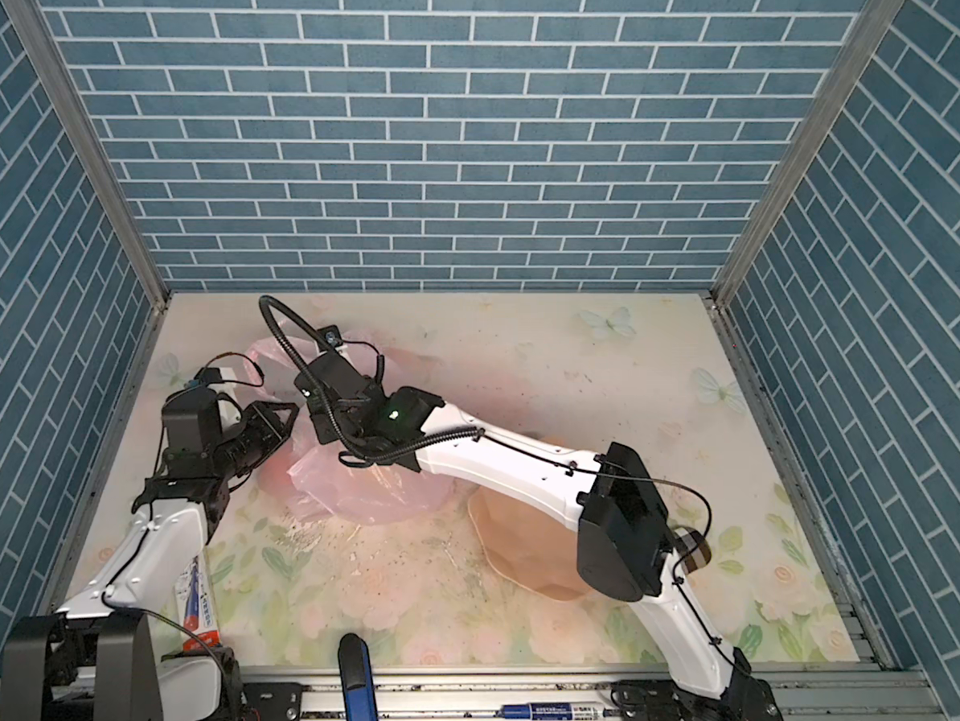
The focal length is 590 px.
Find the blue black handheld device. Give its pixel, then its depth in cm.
(354, 661), 77.3 cm
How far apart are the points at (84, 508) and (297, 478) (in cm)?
44.9
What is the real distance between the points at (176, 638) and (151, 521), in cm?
33.4
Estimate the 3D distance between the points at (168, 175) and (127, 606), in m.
0.814
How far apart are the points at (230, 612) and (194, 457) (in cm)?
29.5
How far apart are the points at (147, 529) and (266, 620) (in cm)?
34.7
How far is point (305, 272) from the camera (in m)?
1.232
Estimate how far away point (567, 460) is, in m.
0.562
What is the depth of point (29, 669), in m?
0.412
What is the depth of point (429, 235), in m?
1.155
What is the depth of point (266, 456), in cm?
78.8
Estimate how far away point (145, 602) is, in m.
0.474
